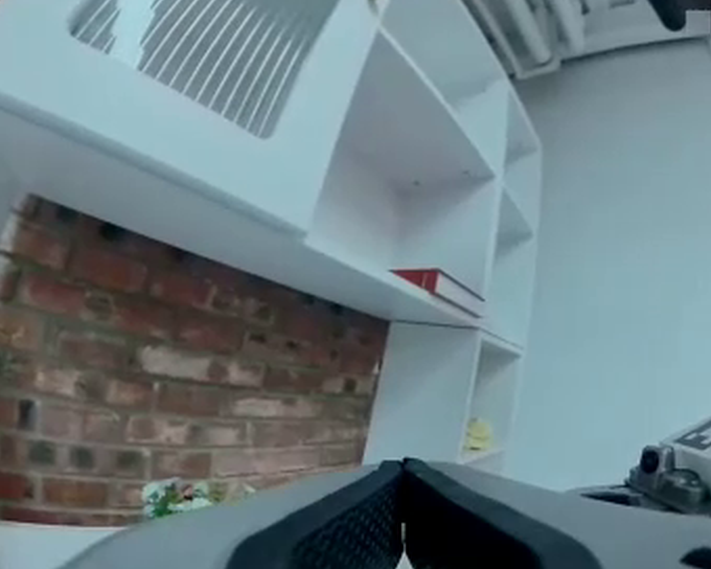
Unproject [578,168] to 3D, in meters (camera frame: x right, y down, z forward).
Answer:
(0.858, -0.472, 1.031)

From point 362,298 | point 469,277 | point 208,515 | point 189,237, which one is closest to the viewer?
point 208,515

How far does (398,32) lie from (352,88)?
50.2 cm

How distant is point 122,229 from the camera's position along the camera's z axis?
0.429 m

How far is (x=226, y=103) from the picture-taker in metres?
0.230

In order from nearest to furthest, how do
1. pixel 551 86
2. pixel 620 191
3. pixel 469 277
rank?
1. pixel 469 277
2. pixel 620 191
3. pixel 551 86

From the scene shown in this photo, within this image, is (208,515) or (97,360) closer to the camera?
(208,515)

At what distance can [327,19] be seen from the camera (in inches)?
11.32

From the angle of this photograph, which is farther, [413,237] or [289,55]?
[413,237]

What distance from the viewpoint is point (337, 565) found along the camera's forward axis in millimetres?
65

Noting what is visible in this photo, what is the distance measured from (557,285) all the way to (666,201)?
49.8 centimetres

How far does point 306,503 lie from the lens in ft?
0.248

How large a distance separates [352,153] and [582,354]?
903 mm

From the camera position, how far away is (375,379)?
2.606ft

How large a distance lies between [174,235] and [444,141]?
0.478 m

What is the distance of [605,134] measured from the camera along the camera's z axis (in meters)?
0.984

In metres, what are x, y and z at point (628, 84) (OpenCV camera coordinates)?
(1.140, -0.893, 0.950)

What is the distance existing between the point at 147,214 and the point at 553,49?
1.643 m

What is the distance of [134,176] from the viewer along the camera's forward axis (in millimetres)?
214

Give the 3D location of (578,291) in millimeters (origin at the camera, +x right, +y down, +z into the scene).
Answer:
(746, 17, 912)

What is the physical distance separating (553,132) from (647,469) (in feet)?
4.684

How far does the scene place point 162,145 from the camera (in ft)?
0.638

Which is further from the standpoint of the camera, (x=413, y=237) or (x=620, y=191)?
(x=620, y=191)
